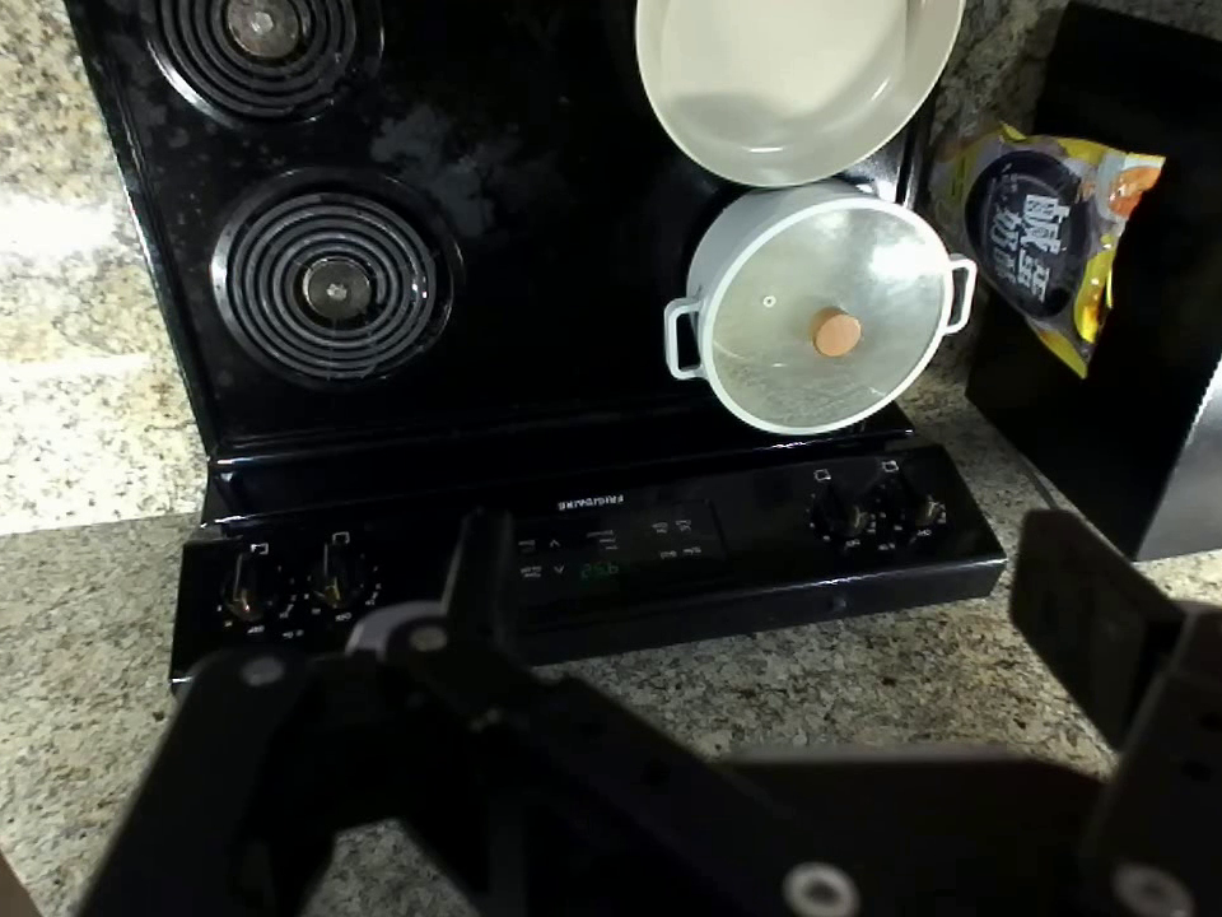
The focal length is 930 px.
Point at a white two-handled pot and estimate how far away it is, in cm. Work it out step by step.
Position in the image: (829, 297)
Opposite edges: (745, 420), (885, 201)
Size in pixels = √((885 - 745)² + (420 - 201)²) = 260 px
True size ≈ 22.7 cm
Depth = focal length × true size / size in pixels = 930 × 22.7 / 260 = 81.2 cm
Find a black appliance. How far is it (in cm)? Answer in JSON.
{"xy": [1220, 443], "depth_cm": 84.7}
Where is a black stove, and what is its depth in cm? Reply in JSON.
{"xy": [421, 201], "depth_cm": 83.0}
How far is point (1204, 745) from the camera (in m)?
0.089
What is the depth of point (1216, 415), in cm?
82.5
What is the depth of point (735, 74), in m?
0.808
